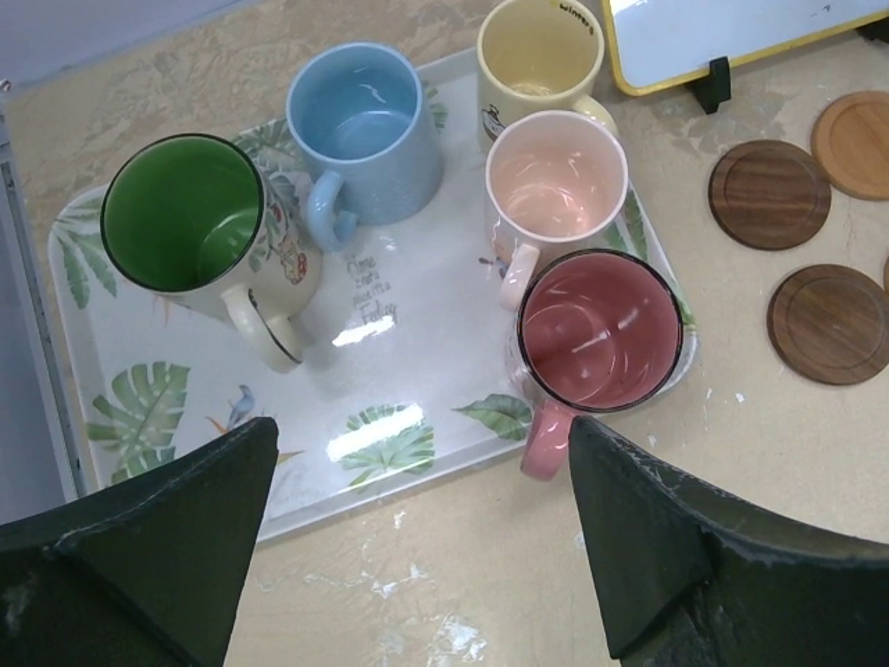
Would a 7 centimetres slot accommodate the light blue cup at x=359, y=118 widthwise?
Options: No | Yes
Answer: No
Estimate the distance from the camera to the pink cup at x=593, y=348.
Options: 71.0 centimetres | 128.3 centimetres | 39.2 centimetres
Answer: 39.2 centimetres
